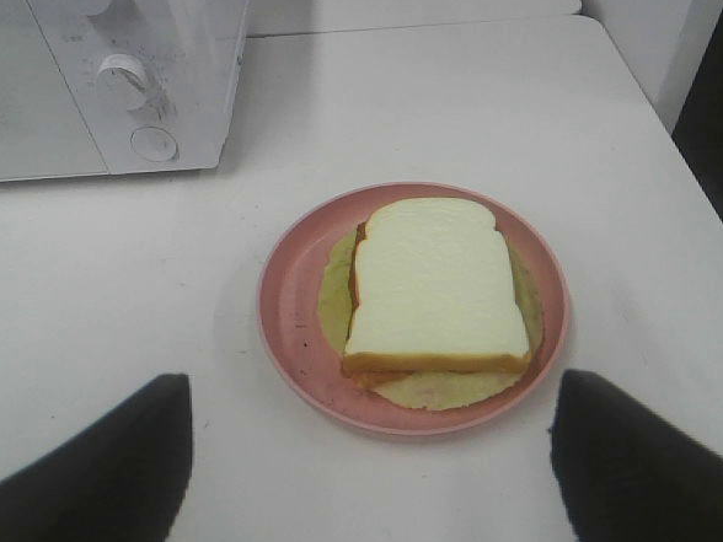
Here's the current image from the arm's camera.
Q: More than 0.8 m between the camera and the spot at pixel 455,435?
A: No
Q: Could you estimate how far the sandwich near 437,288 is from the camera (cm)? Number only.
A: 38.9
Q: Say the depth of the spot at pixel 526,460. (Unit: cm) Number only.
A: 36.4
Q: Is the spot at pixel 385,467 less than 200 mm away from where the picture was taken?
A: No
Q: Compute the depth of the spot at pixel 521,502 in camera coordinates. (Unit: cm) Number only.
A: 34.9
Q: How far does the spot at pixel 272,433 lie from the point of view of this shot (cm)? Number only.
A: 38.5
